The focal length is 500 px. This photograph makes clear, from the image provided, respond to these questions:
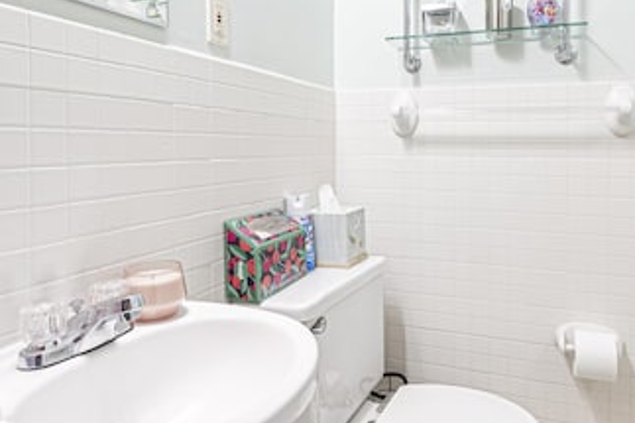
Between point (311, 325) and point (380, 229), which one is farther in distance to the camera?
point (380, 229)

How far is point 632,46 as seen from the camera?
1240 mm

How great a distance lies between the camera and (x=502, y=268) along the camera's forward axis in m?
1.47

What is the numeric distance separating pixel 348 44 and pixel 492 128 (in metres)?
0.56

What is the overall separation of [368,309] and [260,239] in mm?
399

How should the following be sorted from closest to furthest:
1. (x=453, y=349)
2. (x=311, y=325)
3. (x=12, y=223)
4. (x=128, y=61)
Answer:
(x=12, y=223) → (x=128, y=61) → (x=311, y=325) → (x=453, y=349)

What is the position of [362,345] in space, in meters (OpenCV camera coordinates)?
(0.13, 0.33, 1.33)

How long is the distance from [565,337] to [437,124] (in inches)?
27.9

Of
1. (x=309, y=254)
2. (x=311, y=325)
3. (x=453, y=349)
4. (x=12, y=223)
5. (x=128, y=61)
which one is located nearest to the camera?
(x=12, y=223)

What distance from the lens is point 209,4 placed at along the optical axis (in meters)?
1.08

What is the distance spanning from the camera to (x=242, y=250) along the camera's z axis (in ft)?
3.68

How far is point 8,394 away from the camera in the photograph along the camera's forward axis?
0.66 m

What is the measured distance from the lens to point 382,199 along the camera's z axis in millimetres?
1615

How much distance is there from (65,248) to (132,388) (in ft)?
0.77

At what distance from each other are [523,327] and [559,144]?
21.6 inches

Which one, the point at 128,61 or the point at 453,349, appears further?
the point at 453,349

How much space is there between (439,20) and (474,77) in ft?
0.68

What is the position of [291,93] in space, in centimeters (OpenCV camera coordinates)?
(-6, -34, 139)

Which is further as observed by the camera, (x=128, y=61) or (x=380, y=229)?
(x=380, y=229)

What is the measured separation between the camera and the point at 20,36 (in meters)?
0.73

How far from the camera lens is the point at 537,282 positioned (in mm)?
1429

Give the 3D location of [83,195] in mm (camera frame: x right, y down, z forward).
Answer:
(-363, -34, 850)

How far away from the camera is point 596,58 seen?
1282 millimetres
